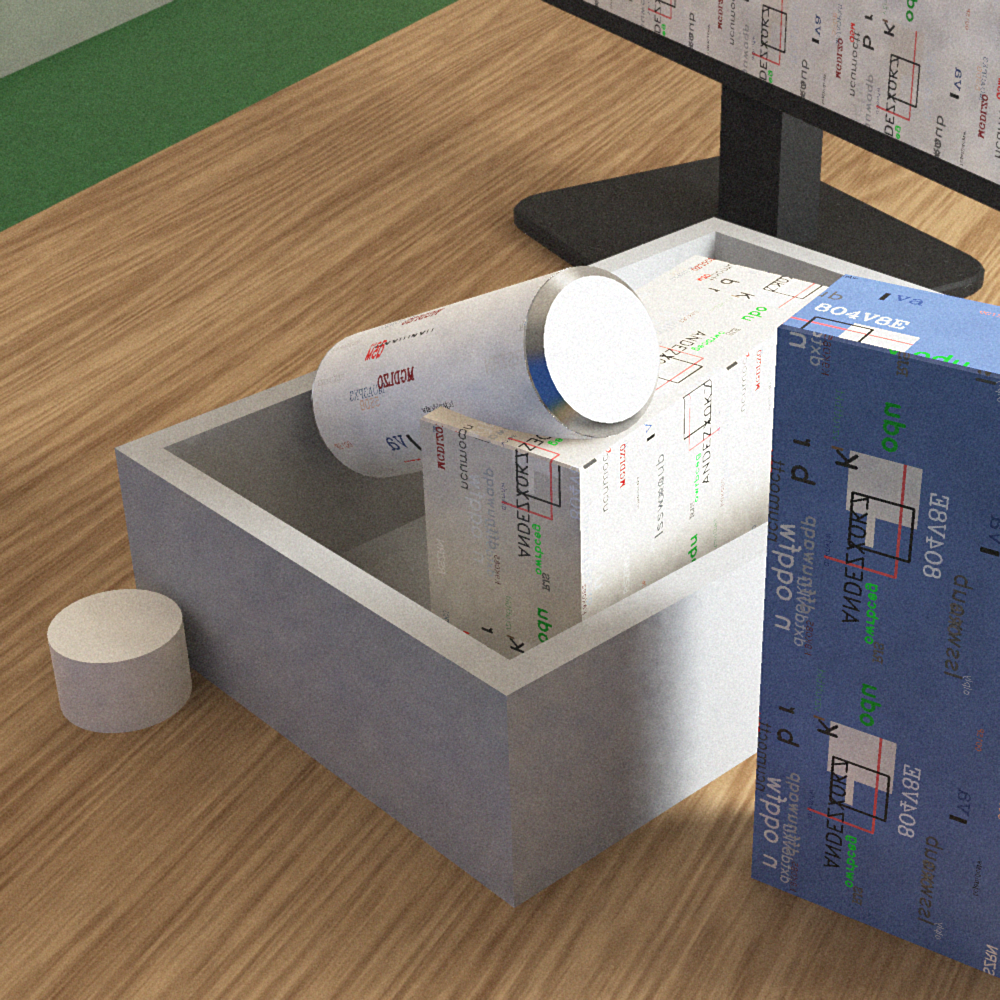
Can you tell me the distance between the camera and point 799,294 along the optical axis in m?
0.650

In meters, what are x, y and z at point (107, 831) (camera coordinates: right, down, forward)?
(-0.121, 0.102, 0.560)

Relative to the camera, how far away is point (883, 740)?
0.480 meters

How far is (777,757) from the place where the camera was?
0.505m

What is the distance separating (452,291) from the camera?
0.917 m

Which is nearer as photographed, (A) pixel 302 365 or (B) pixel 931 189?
(A) pixel 302 365

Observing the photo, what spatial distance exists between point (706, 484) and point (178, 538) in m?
0.177

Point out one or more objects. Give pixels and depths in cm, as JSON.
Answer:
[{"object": "monitor", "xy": [785, 80], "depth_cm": 86.5}]

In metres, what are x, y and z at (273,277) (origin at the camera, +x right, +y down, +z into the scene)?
(-0.117, -0.115, 0.941)

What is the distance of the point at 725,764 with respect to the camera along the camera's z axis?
0.573 m

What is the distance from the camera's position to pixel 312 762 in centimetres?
58.6

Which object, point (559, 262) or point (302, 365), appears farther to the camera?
point (559, 262)

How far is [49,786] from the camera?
580 mm

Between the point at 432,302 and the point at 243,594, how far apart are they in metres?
0.350

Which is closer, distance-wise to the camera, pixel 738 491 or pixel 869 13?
pixel 738 491

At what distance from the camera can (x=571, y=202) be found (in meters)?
0.994

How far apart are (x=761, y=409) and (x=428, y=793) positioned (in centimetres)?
18.5

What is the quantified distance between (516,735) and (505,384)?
0.114 m
